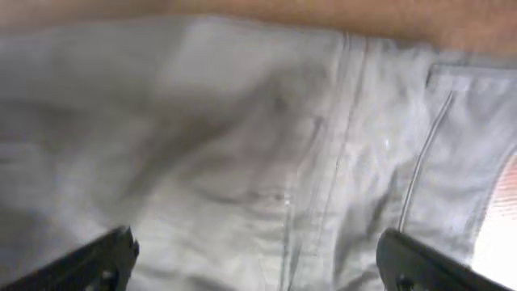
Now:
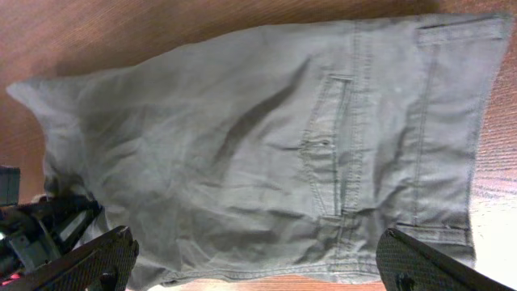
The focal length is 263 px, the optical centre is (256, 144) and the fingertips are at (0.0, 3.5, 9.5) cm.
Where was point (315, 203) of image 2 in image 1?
[254, 279]
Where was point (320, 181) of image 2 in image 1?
[264, 251]
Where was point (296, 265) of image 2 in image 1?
out of view
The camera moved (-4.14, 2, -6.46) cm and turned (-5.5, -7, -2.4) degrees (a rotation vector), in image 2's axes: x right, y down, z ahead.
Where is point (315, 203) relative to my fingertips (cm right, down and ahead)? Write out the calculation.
Same point in image 1: (254, 279)
Lens distortion: small
Without the rotation = (254, 279) rotated by (5.5, 7, 2.4) degrees = (281, 250)
Disparity in y = 250 − 203 = 47 px
Pixels from centre = 250 − 144 = 106 px
Depth = (focal length × move down − pixels from centre × move ahead) ÷ disparity = (263 × 2 − 106 × (-6.46)) ÷ 47 = (526 − (-684.76)) ÷ 47 = 1210.76 ÷ 47 = 25.8 cm
Right of the camera = (x − centre x) × depth ÷ focal length = (315 − 256) × 25.8 ÷ 263 = 5.8 cm
Down from the camera = (y − centre y) × depth ÷ focal length = (203 − 144) × 25.8 ÷ 263 = 5.8 cm
From the fingertips = (right, down, depth) − fingertips = (5.8, 5.8, 25.8) − (0.0, 3.5, 9.5) = (5.8, 2.3, 16.3) cm
Would the fingertips close on that exact spot? no
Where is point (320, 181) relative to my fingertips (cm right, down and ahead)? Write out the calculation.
Same point in image 1: (264, 251)
Lens distortion: small
Without the rotation = (264, 251) rotated by (5.5, 7, 2.4) degrees = (292, 224)
Disparity in y = 224 − 181 = 43 px
Pixels from centre = 224 − 144 = 80 px
Depth = (focal length × move down − pixels from centre × move ahead) ÷ disparity = (263 × 2 − 80 × (-6.46)) ÷ 43 = (526 − (-516.8)) ÷ 43 = 1042.8 ÷ 43 = 24.3 cm
Right of the camera = (x − centre x) × depth ÷ focal length = (320 − 256) × 24.3 ÷ 263 = 5.9 cm
Down from the camera = (y − centre y) × depth ÷ focal length = (181 − 144) × 24.3 ÷ 263 = 3.4 cm
From the fingertips = (right, down, depth) − fingertips = (5.9, 3.4, 24.3) − (0.0, 3.5, 9.5) = (5.9, -0.1, 14.8) cm
Would the fingertips close on that exact spot? no
